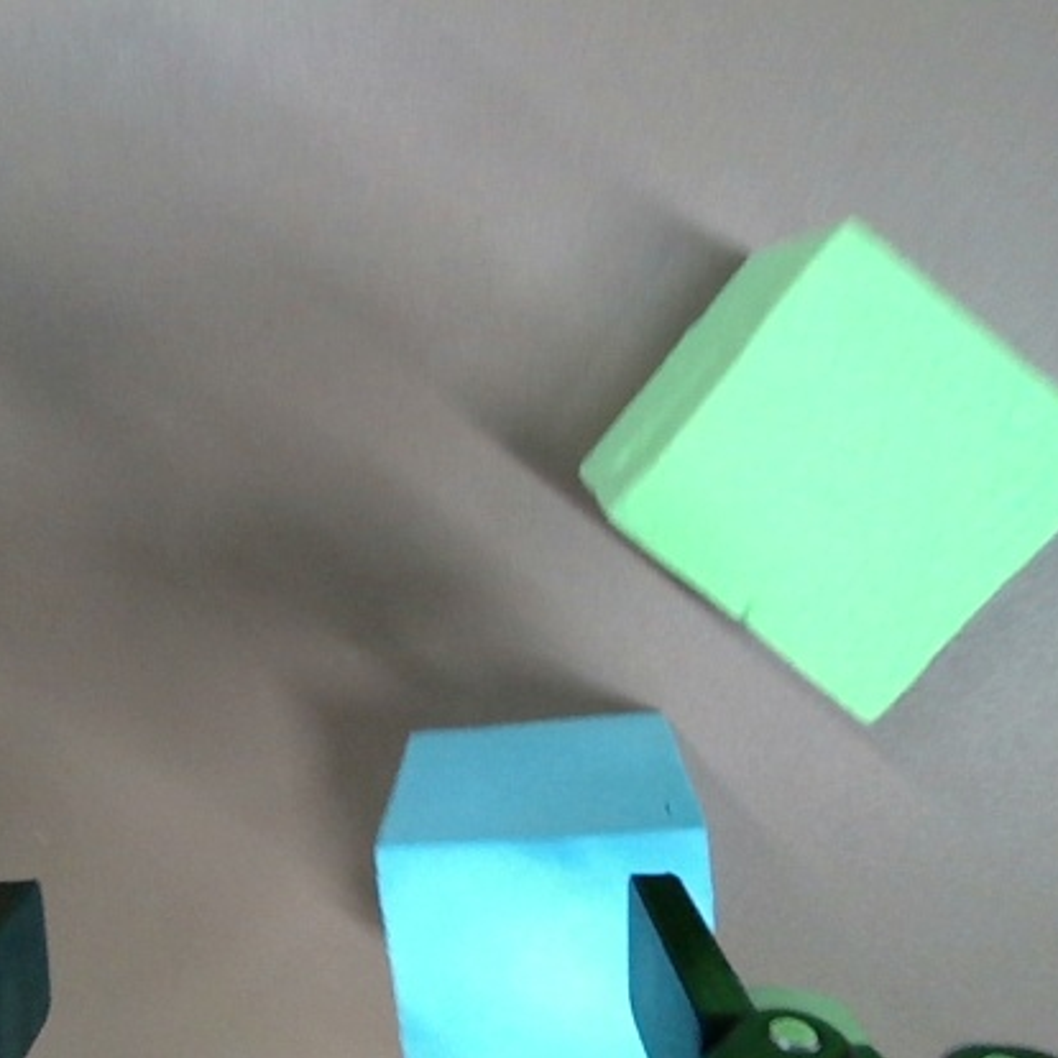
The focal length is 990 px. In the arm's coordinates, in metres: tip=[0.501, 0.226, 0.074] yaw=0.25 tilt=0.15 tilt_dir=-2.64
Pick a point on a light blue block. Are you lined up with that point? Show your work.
Light blue block: pixel (520, 829)
Where the gripper would land: (381, 788)
Offset right in the image ≈ 0.029 m
Offset up in the image ≈ 0.001 m
Image right, in the arm's axes = (cos(yaw), sin(yaw)) = (cos(0.25), sin(0.25)) = (0.969, 0.247)
Image up, in the arm's axes = (-sin(yaw), cos(yaw)) = (-0.247, 0.969)
Move = offset right · image right + offset up · image up = 0.029 · (0.969, 0.247) + 0.001 · (-0.247, 0.969) = (0.028, 0.008) m
New position = tip + move = (0.501, 0.226) + (0.028, 0.008) = (0.529, 0.234) m
Length of the move = √(0.028² + 0.008²) = 0.029 m
Lined up (within 0.02 m)? 0.029 ≥ 0.02, so no
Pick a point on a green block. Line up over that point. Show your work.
Green block: pixel (844, 458)
Where the gripper would land: (381, 788)
Offset right in the image ≈ 0.082 m
Offset up in the image ≈ 0.070 m
Image right, in the arm's axes = (cos(yaw), sin(yaw)) = (cos(0.25), sin(0.25)) = (0.969, 0.247)
Image up, in the arm's axes = (-sin(yaw), cos(yaw)) = (-0.247, 0.969)
Move = offset right · image right + offset up · image up = 0.082 · (0.969, 0.247) + 0.070 · (-0.247, 0.969) = (0.062, 0.088) m
New position = tip + move = (0.501, 0.226) + (0.062, 0.088) = (0.563, 0.314) m
Length of the move = √(0.062² + 0.088²) = 0.108 m
Lined up before moving (within 0.02 m)? 0.108 ≥ 0.02, so no
